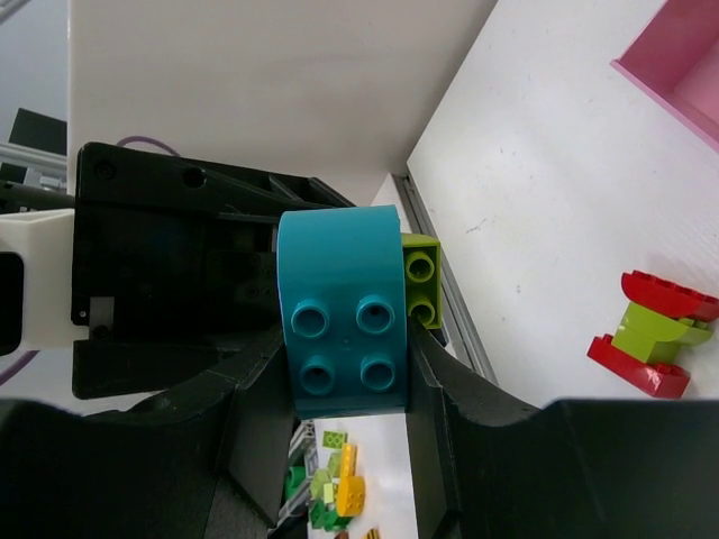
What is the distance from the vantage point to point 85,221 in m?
0.172

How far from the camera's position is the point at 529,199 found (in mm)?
510

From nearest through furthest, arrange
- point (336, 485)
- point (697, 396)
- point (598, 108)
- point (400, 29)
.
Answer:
point (697, 396)
point (598, 108)
point (400, 29)
point (336, 485)

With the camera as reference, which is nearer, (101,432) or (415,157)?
(101,432)

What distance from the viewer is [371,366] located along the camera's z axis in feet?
0.377

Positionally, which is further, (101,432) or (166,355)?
(166,355)

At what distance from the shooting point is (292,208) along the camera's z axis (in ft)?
0.548

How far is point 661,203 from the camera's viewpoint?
0.367m

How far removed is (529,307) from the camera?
480mm

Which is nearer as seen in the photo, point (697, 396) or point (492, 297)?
point (697, 396)

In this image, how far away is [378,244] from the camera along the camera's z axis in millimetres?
112

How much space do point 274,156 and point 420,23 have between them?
1.072 feet

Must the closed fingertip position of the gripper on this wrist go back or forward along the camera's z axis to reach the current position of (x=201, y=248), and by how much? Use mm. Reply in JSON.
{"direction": "forward", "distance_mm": 46}

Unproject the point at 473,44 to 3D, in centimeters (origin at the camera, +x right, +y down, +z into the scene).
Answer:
(16.5, -35.1, 69.2)

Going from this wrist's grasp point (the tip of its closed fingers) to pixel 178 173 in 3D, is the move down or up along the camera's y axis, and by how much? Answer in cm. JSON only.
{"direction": "up", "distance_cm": 5.5}

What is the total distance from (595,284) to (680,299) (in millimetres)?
100

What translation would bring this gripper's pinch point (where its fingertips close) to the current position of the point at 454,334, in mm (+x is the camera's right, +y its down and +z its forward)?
(119, 71, 441)

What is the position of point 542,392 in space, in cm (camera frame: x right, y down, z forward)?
(17.4, 12.7, 44.3)

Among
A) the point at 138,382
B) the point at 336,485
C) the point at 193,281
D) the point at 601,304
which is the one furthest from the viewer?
the point at 336,485

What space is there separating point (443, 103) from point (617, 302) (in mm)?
471

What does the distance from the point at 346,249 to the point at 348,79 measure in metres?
0.672

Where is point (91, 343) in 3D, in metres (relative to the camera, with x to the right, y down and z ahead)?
(-0.107, 0.030, 0.169)

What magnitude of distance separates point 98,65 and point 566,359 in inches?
28.72

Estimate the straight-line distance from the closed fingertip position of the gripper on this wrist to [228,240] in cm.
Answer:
8.6

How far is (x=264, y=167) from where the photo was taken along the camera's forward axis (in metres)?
0.802

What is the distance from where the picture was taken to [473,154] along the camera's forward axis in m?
0.628

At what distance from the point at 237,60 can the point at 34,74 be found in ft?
2.956
